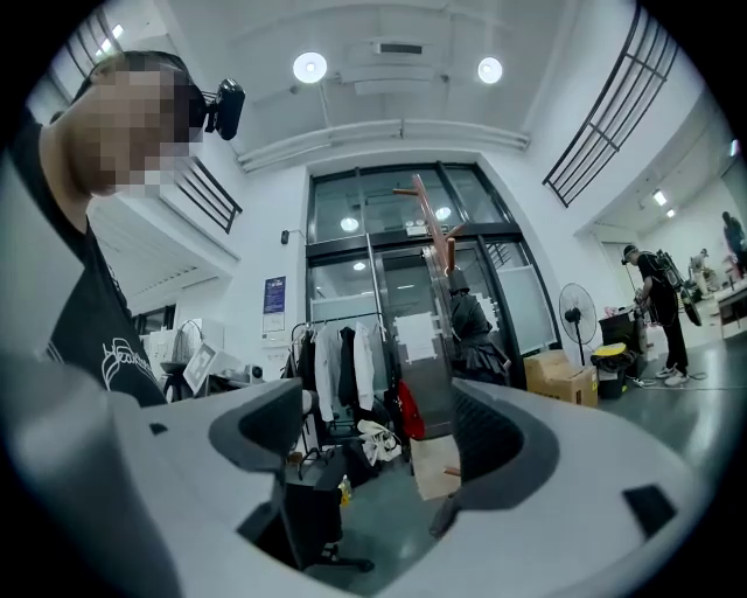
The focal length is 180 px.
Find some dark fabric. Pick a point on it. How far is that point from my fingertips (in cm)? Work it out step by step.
Where the fingertips would meet: at (362, 379), depth ≈ 10.7 cm
Dark fabric: at (348, 389), depth ≈ 130.2 cm
Ahead = object depth − fingertip depth = 130.2 − 10.7 = 119.5 cm
Right of the fingertips ≈ -19.4 cm
Down from the fingertips ≈ 68.7 cm
Distance = √(ahead² + right² + down²) = √(119.5² + (-19.4)² + 68.7²) = 139.2 cm
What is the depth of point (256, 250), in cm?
211.6
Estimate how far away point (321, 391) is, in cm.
130.5
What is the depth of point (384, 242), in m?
2.284
